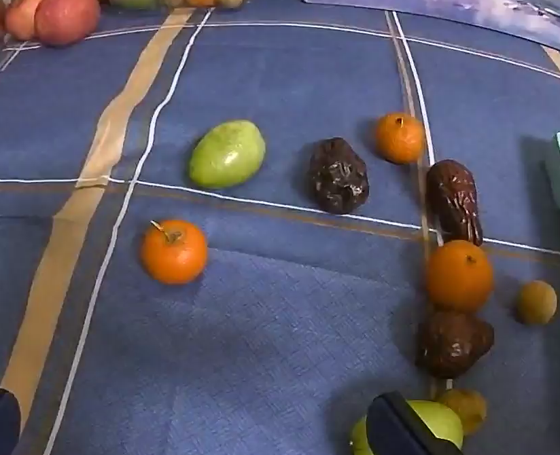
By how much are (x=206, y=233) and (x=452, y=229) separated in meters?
0.148

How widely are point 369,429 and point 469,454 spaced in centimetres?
11.9

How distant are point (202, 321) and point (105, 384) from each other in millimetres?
62

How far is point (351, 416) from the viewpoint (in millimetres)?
186

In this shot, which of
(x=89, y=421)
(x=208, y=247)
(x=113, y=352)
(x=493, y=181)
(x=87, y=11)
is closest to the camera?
(x=89, y=421)

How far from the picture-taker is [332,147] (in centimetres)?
25.8

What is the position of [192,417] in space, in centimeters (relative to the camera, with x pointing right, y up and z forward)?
(-4.0, -9.2, 18.3)

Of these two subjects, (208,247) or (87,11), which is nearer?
(208,247)

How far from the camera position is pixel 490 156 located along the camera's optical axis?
28.4 cm

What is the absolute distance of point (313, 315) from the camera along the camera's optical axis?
0.216 meters

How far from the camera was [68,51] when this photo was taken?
38.5 centimetres

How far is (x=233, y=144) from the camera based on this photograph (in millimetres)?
246

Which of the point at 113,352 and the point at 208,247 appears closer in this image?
the point at 113,352

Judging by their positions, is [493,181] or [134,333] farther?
[493,181]

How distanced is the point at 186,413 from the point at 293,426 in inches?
2.08

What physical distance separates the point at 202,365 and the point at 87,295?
0.268 ft

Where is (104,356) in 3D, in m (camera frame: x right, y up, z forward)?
(-0.092, -0.069, 0.199)

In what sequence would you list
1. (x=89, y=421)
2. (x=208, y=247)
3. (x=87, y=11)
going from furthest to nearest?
(x=87, y=11) → (x=208, y=247) → (x=89, y=421)

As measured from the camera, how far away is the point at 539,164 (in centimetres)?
28.2

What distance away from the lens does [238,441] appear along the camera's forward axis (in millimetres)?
177

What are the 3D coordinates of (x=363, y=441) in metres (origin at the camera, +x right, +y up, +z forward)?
(0.039, -0.087, 0.157)

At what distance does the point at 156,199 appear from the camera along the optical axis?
25.9 cm

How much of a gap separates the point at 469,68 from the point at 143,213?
0.318m
